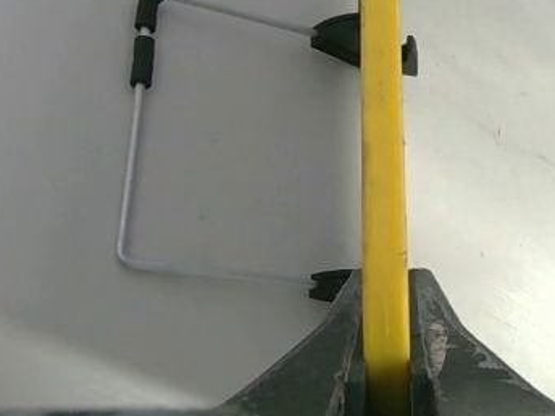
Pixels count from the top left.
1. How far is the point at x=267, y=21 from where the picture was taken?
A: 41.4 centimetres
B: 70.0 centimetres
A
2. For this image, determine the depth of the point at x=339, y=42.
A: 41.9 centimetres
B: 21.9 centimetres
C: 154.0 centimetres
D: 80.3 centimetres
A
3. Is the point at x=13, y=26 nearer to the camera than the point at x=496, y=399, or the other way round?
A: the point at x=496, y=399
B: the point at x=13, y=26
A
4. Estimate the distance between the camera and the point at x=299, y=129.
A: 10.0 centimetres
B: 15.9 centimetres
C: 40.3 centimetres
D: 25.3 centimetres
C
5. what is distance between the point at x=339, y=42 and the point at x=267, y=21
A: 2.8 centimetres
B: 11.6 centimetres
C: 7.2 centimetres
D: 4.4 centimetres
D
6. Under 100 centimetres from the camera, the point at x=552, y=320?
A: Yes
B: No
A
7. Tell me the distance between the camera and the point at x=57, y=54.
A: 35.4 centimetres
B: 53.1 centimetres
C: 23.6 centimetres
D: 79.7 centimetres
A
